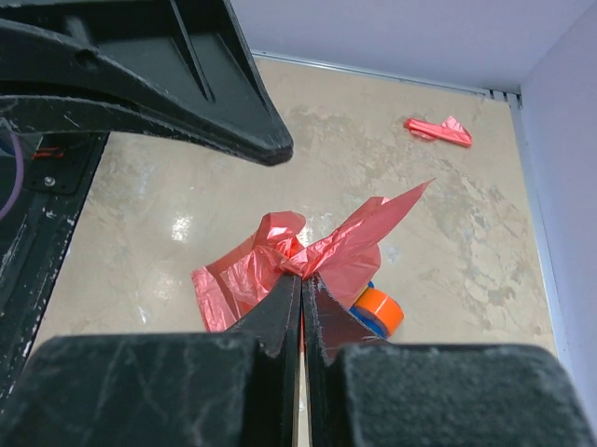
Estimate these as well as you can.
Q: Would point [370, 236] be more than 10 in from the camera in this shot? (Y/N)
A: N
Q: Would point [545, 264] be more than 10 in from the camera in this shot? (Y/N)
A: Y
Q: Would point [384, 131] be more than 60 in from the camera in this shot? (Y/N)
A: N
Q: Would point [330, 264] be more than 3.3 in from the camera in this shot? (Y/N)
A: Y
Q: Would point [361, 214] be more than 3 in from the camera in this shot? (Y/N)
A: Y
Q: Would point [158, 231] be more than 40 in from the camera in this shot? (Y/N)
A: N
